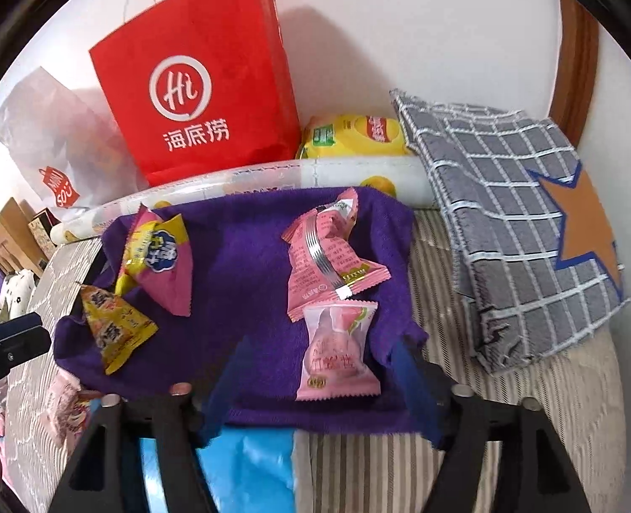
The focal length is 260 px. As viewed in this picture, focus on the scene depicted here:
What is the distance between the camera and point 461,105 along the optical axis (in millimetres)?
287

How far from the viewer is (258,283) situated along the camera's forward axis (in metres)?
0.223

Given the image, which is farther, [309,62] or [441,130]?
[309,62]

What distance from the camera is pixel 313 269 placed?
0.594 feet

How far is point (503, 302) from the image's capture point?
14.4 centimetres

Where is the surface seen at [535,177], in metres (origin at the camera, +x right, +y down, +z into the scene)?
(0.259, -0.099, 0.214)

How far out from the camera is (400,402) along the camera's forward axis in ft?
0.413

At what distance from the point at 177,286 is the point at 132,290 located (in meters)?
0.073

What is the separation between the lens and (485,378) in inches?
5.94

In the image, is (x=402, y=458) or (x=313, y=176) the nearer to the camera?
(x=402, y=458)

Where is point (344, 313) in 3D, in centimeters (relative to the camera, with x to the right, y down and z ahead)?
(1.9, 3.7, 16.7)

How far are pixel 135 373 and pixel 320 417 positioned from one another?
17.4 centimetres

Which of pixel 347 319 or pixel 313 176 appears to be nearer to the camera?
pixel 347 319

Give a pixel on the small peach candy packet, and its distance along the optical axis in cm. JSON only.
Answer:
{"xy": [337, 350], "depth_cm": 15.3}

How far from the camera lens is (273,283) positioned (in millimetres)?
220

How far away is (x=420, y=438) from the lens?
0.134 metres

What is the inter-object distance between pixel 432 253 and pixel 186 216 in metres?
0.265

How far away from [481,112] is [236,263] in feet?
1.230
